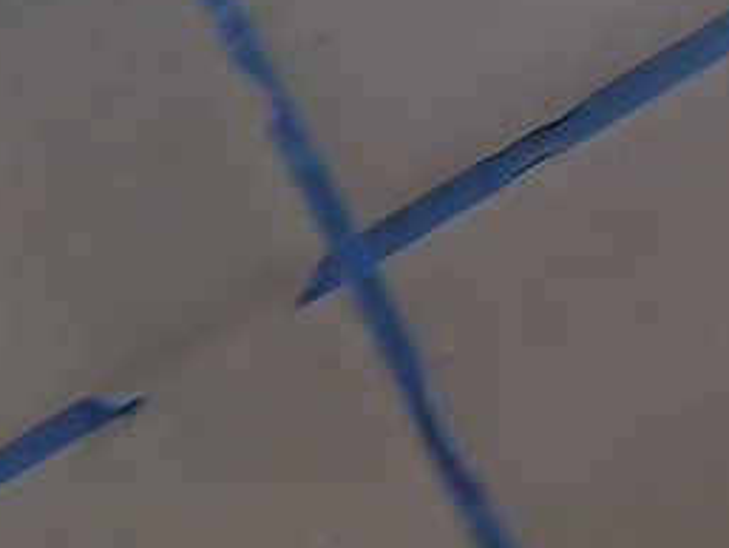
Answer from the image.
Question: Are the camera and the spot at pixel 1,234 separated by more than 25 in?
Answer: nope

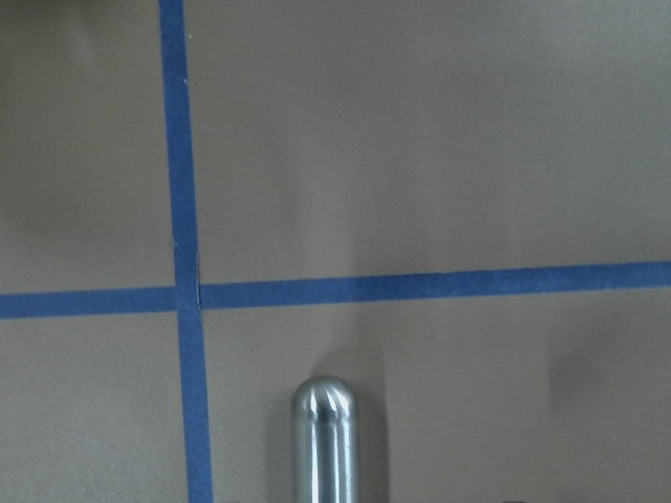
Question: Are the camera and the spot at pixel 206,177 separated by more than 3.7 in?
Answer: yep

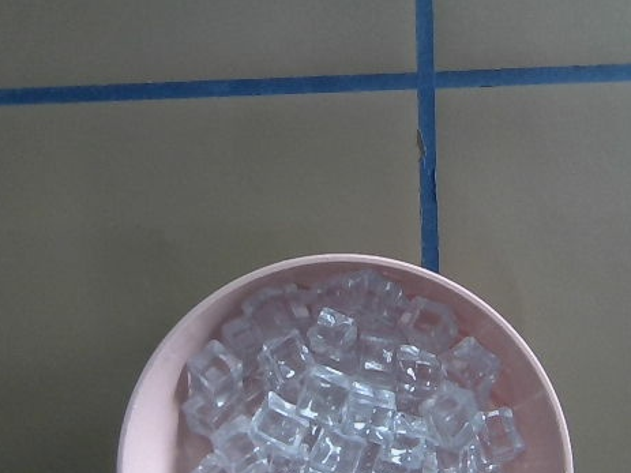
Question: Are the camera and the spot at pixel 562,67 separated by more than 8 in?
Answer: yep

